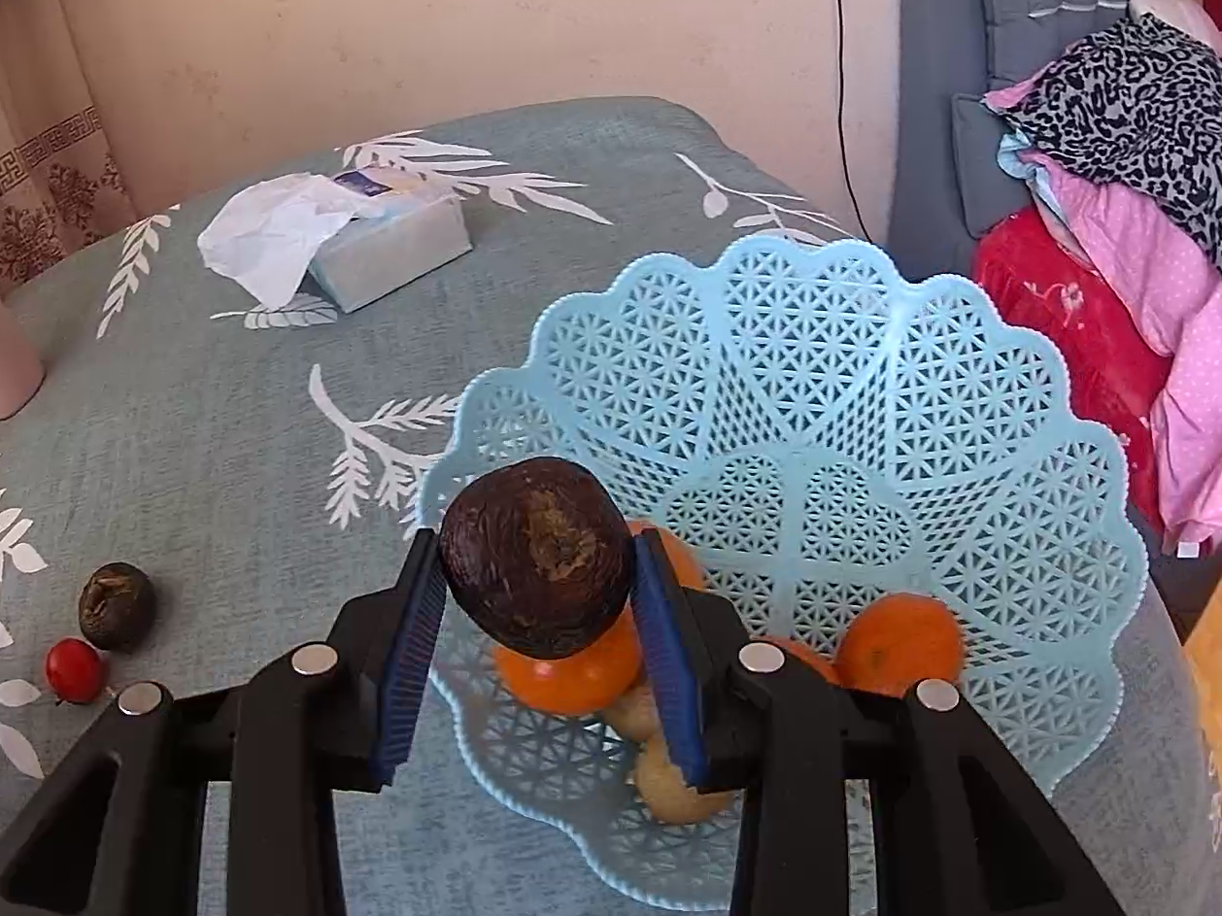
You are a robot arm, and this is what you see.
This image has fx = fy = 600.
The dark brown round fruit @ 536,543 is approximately 3.6 centimetres in width.
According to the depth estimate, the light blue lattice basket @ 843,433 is 20.4 centimetres from the camera.
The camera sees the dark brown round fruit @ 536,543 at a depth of 11.0 centimetres.
